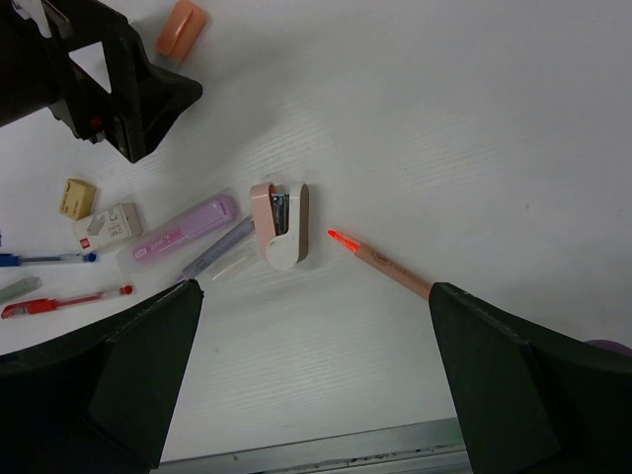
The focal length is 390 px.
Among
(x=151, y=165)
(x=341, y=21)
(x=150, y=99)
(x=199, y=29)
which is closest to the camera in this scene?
(x=150, y=99)

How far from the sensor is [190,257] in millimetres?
331

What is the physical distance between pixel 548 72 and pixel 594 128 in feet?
0.158

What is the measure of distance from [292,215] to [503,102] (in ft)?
0.541

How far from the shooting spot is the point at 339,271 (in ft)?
0.991

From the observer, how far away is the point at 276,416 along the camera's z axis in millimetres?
327

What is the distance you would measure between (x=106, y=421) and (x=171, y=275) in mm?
264

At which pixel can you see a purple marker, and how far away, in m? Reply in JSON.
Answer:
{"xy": [183, 235], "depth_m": 0.315}

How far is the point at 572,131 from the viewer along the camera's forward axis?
10.11 inches

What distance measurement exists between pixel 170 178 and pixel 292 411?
0.221 m

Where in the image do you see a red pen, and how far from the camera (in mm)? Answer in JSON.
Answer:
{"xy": [64, 301], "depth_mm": 366}

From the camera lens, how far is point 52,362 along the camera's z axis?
7.2 centimetres

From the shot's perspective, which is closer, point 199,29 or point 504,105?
point 504,105

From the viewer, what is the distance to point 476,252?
27.8 cm

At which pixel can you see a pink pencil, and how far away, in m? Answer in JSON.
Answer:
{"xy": [380, 262], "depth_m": 0.287}

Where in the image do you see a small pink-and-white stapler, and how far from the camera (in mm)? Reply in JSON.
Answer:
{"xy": [279, 225], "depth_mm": 288}

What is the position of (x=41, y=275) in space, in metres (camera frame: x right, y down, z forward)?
(-0.260, 0.038, 0.369)

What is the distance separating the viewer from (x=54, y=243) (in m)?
0.362

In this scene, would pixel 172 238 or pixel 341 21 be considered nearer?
pixel 341 21

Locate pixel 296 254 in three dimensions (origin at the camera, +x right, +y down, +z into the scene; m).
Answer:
(-0.011, 0.014, 0.283)

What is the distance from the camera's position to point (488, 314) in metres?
0.105

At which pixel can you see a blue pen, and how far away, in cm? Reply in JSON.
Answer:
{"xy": [44, 259], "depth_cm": 36.4}
